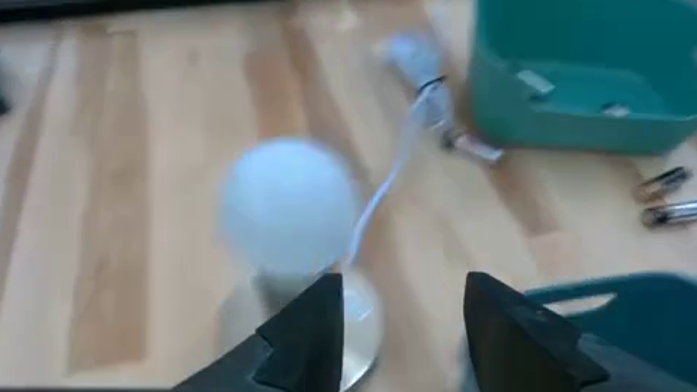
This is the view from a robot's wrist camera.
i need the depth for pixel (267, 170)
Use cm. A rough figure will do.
Close to 18 cm.
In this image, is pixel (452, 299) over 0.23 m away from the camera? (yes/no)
Yes
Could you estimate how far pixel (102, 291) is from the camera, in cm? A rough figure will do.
Somewhere near 31 cm.
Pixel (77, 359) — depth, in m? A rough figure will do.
Around 0.28 m.
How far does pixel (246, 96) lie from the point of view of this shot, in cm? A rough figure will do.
Estimated at 44 cm.
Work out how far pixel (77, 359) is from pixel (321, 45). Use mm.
approx 362 mm
